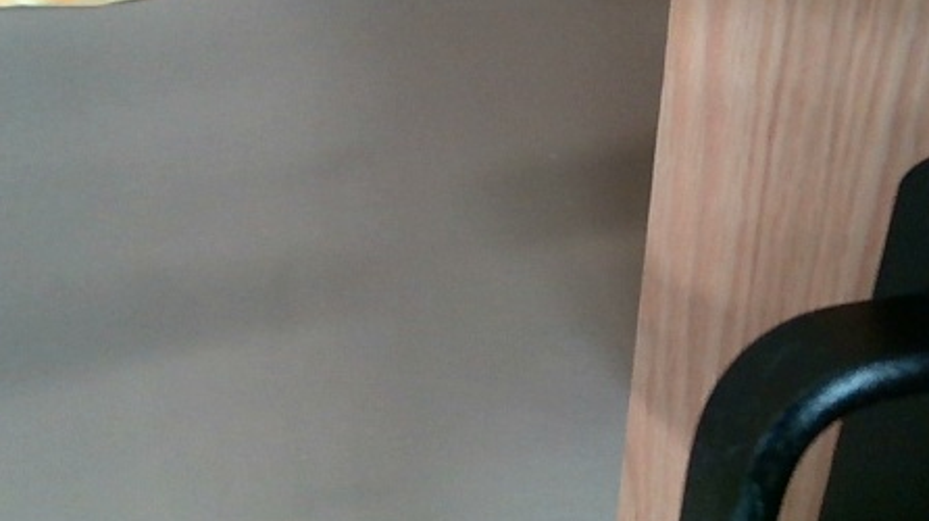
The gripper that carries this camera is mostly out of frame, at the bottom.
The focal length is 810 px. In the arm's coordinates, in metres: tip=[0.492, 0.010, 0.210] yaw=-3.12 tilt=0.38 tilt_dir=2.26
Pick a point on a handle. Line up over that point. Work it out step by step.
Handle: at (769, 434)
Where the gripper would land: (353, 169)
Error right in the image ≈ 0.036 m
Error up in the image ≈ 0.052 m (as if seen from straight overhead; perspective puts the point's pixel below the landing spot)
Image right, in the arm's axes = (cos(yaw), sin(yaw)) = (cos(-3.12), sin(-3.12)) = (-1.000, -0.022)
Image up, in the arm's axes = (-sin(yaw), cos(yaw)) = (0.022, -1.000)
Move = error right · image right + error up · image up = 0.036 · (-1.000, -0.022) + 0.052 · (0.022, -1.000) = (-0.035, -0.053) m
Goal = tip + move = (0.492, 0.010) + (-0.035, -0.053) = (0.457, -0.043) m
Length of the move = √((-0.035)² + (-0.053)²) = 0.064 m
Lined up to begin with (within 0.02 m)? 0.064 ≥ 0.02, so no
